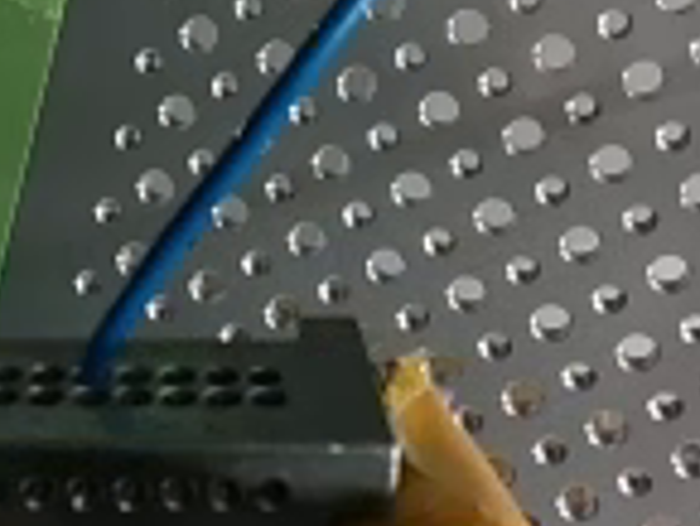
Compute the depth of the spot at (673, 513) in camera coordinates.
approx. 14 in

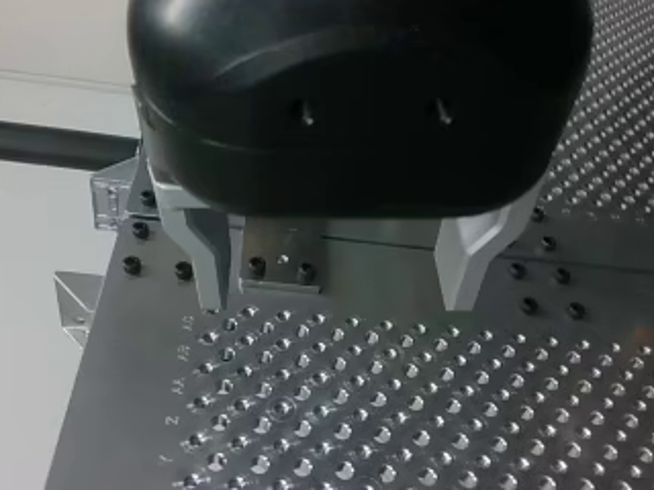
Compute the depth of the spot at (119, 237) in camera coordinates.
approx. 15 in

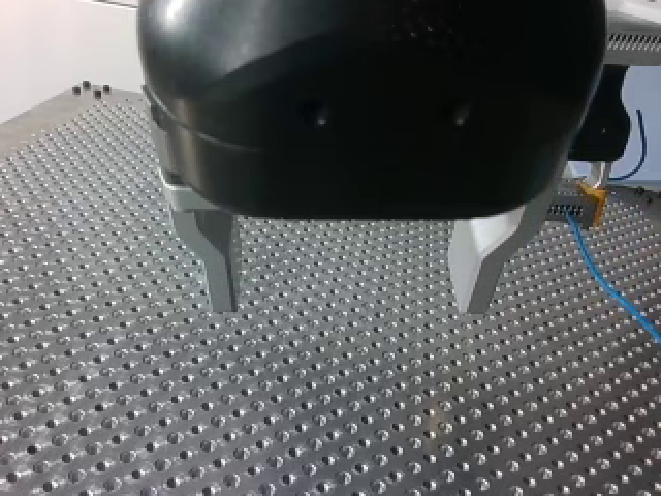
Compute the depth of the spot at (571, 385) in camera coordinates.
approx. 18 in

